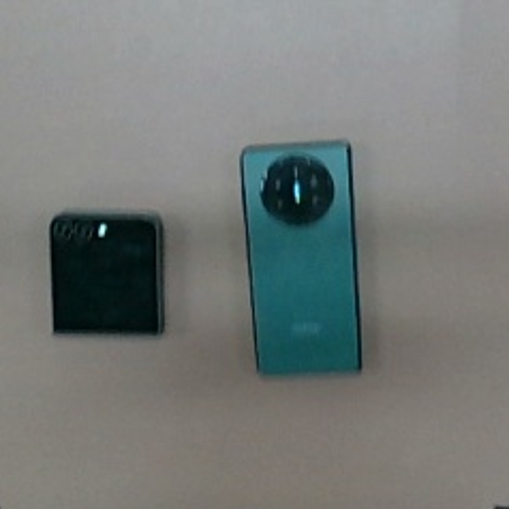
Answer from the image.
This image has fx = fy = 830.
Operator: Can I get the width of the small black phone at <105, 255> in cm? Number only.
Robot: 7
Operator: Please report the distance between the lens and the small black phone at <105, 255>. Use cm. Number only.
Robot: 55
